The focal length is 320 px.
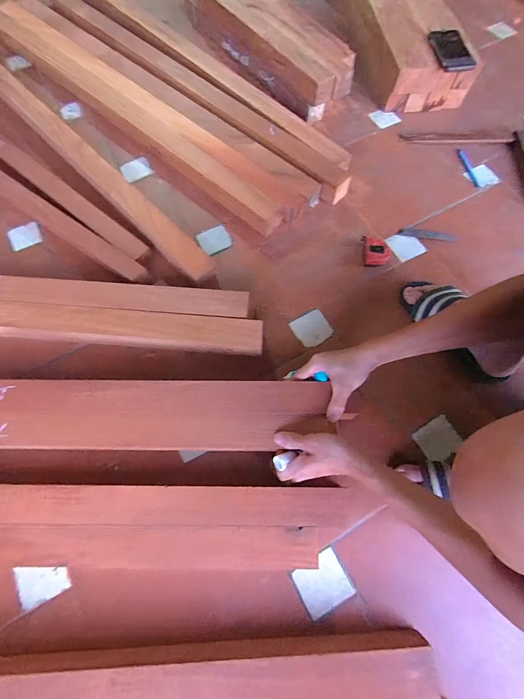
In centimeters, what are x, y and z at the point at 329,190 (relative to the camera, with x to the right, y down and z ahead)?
(15.9, -37.4, 75.0)

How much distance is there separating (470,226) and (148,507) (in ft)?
2.929

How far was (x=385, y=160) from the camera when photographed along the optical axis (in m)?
0.815

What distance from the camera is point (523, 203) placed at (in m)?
0.773

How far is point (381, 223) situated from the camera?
761 mm

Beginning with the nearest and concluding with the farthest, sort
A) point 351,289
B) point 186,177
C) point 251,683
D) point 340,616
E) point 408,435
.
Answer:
point 251,683 → point 340,616 → point 408,435 → point 351,289 → point 186,177

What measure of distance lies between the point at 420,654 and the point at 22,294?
0.868m

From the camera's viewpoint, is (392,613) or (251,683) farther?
(392,613)

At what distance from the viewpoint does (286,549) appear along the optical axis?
466mm

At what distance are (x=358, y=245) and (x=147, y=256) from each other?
471 mm

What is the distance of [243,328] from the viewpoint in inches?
23.34

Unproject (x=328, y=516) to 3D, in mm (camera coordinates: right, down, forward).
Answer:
(101, 255, 485)

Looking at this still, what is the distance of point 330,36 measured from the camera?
852mm

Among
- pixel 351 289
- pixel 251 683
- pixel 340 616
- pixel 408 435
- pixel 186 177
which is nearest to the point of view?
pixel 251 683

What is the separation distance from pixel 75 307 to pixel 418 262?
72.8 cm

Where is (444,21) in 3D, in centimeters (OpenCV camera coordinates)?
(58.1, -104.1, 101.2)

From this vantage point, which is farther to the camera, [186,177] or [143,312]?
[186,177]

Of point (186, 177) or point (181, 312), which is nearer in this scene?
point (181, 312)

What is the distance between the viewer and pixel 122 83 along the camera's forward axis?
0.849 meters

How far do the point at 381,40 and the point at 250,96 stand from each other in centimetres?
34.9

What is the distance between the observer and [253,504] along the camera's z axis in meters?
0.491

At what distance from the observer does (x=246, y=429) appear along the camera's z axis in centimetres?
51.5

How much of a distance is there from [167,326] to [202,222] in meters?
0.325
